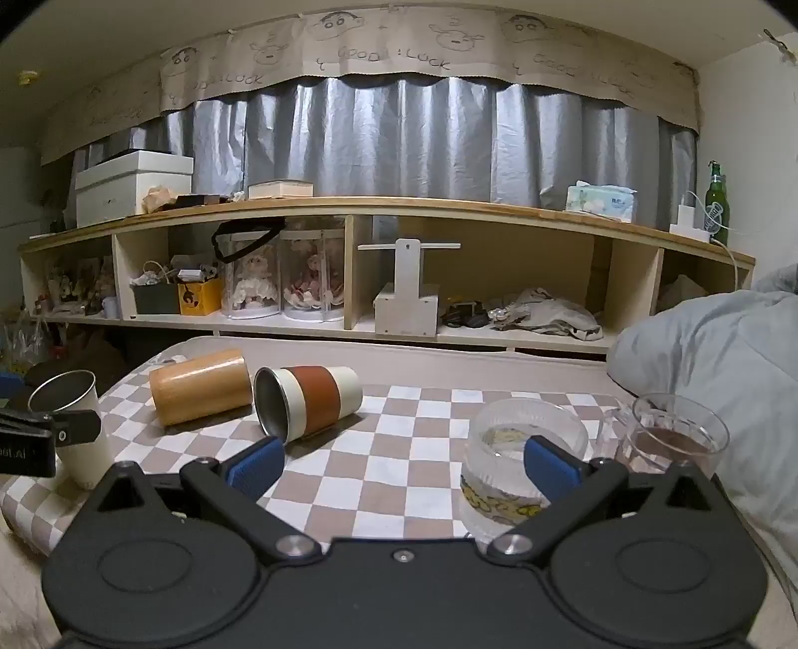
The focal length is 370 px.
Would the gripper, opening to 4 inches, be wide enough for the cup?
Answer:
yes
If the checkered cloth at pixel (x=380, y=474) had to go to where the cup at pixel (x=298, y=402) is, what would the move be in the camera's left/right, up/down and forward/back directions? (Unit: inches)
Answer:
left 3.3, up 2.7, forward 0.5
